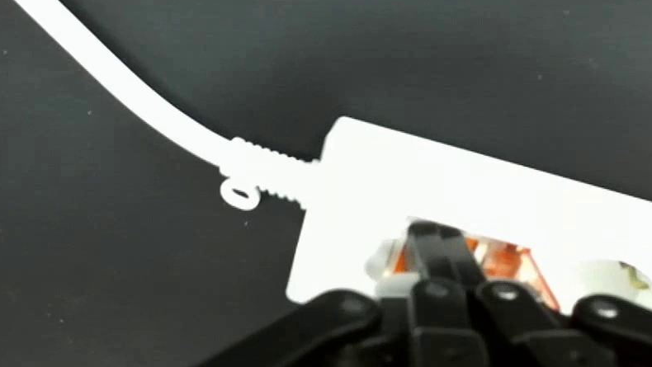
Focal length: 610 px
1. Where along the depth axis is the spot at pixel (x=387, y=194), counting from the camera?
185 mm from the camera.
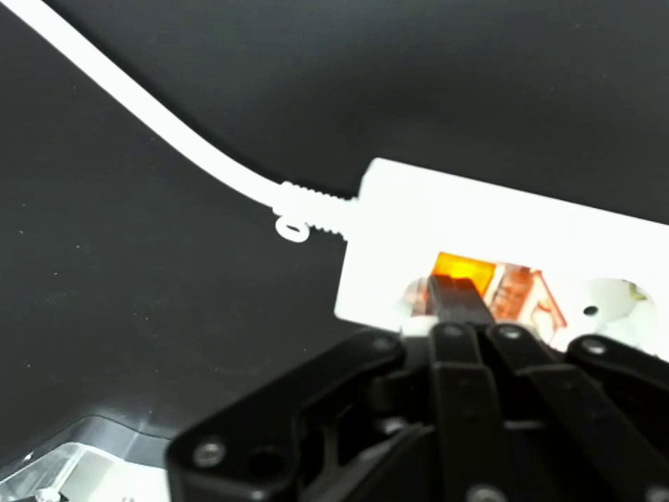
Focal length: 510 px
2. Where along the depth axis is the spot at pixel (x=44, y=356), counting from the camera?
288 mm from the camera.
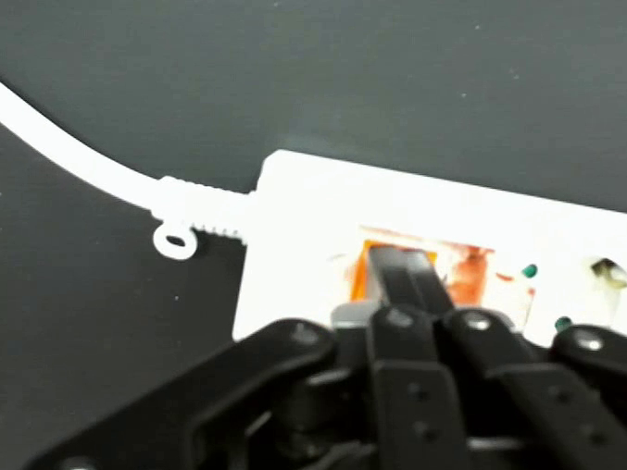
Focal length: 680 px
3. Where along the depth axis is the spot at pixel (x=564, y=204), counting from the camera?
208 mm from the camera.
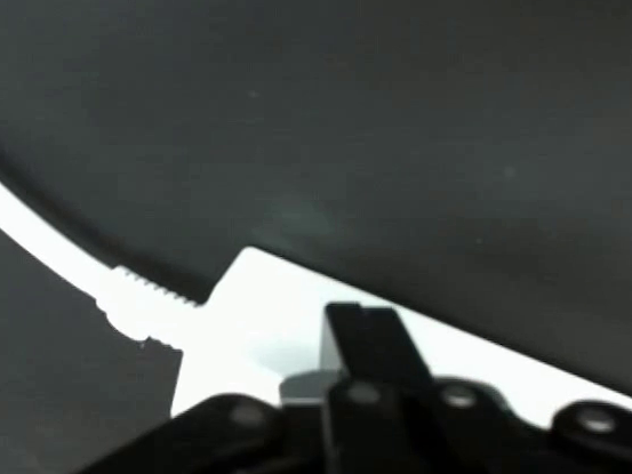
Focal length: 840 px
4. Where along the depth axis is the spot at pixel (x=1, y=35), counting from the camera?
203 mm from the camera.
